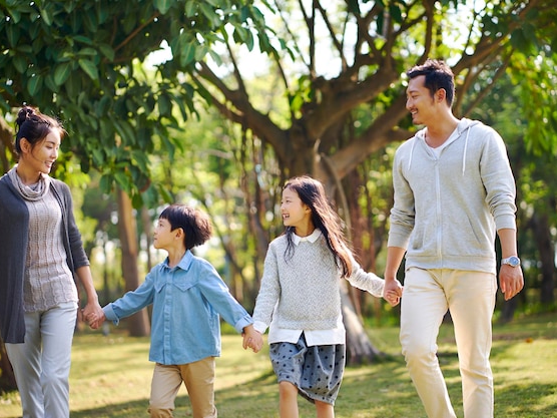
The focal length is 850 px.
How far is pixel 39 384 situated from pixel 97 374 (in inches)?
252

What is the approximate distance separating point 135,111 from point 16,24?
131cm

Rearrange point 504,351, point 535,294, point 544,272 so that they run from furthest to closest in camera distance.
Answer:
point 535,294 → point 544,272 → point 504,351

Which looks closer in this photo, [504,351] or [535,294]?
[504,351]

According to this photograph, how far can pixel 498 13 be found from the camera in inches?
326

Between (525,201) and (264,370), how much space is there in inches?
459

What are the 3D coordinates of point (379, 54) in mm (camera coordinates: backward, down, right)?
(-9612, -1741, 1136)

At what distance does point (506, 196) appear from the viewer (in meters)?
4.28

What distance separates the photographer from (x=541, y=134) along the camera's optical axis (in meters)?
10.7

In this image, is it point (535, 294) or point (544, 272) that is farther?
point (535, 294)

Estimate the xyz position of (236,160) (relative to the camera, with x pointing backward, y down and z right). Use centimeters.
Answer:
(-1110, -63, -54)

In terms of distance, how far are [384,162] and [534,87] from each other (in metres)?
7.72

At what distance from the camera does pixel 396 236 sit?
16.0 feet

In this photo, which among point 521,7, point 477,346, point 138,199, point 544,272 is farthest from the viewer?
point 544,272

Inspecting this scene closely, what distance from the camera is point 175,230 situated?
17.3 ft

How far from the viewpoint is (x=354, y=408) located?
22.9ft

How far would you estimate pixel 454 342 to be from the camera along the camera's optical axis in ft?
43.0

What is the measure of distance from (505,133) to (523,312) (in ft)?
22.3

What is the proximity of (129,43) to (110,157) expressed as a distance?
998mm

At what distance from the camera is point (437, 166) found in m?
4.52

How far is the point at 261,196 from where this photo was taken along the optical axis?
1143 centimetres

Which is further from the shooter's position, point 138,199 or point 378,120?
point 378,120

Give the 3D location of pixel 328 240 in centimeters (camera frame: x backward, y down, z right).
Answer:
(-505, 18, 29)
